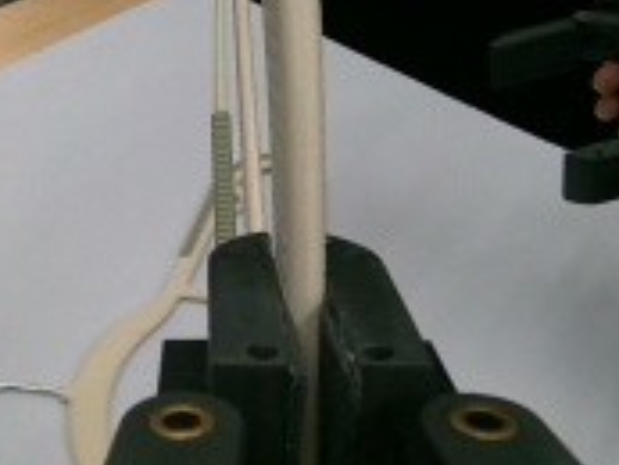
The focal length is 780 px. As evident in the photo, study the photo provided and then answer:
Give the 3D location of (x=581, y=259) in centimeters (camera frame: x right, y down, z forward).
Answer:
(16.8, 1.7, 51.3)

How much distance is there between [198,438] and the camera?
0.068 m

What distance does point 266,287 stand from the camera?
96 mm

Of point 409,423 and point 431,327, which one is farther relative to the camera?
point 431,327

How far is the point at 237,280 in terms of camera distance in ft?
0.321

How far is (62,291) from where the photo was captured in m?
0.402

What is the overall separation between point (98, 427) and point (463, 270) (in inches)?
9.52

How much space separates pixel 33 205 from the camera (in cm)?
44.3

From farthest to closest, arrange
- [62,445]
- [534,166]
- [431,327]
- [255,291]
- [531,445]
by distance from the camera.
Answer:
[534,166], [431,327], [62,445], [255,291], [531,445]

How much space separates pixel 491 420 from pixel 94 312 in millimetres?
346

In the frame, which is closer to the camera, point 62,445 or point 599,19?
point 62,445

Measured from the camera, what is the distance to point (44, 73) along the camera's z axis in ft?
1.784

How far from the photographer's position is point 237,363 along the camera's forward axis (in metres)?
0.079

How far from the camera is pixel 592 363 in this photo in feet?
1.464

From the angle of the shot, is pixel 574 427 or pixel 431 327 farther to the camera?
pixel 431 327

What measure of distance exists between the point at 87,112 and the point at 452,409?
48.3cm

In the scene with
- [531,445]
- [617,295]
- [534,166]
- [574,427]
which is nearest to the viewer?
[531,445]

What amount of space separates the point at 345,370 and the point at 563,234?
47.3cm

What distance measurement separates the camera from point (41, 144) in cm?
48.6

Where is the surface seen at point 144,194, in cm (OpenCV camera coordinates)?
(-10.2, -2.3, 47.1)

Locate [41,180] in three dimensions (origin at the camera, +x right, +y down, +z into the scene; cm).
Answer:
(-16.5, -3.2, 46.2)

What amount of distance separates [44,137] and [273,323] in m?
0.443

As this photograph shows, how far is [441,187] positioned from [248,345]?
46.8 cm
